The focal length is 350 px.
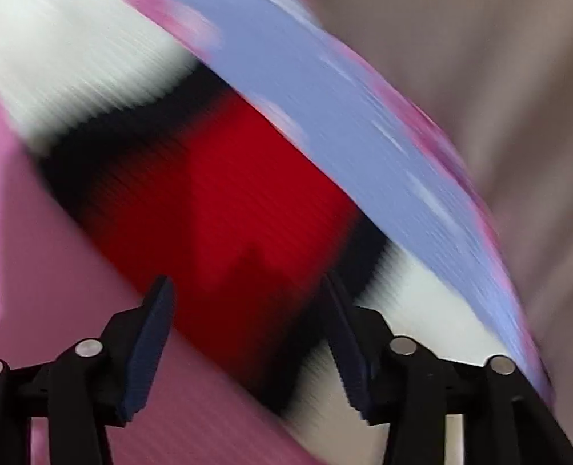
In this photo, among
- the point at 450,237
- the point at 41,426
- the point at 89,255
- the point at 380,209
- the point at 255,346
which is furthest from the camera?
the point at 450,237

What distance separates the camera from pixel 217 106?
225mm

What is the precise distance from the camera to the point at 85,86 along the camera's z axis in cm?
17.3

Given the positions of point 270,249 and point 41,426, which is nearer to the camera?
point 41,426

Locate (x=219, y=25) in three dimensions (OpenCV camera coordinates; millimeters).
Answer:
(-54, -174, 256)

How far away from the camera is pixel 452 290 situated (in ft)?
0.970

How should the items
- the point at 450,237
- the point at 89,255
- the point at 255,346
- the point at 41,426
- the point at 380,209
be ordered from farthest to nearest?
the point at 450,237 → the point at 380,209 → the point at 255,346 → the point at 89,255 → the point at 41,426

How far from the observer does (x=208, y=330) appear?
17.6cm

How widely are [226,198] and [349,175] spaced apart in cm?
11.7

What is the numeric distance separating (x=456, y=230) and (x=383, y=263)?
0.168 metres

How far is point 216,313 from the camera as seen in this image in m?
0.181

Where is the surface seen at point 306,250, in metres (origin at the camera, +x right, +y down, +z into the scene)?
(0.013, 0.012, 0.227)

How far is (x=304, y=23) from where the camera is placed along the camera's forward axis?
333 mm

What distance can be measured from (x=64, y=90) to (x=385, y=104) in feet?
1.079

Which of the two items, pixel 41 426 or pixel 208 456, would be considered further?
pixel 208 456

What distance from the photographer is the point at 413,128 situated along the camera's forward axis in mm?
397

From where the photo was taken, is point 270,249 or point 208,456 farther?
point 270,249

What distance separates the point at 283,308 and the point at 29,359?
0.141m

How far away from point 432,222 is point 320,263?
163 mm

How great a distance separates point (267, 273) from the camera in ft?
0.674

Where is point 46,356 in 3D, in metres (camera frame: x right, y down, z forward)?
(-0.109, 0.063, 0.129)

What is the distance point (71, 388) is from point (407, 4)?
0.416m

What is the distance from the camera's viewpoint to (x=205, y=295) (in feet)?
0.593
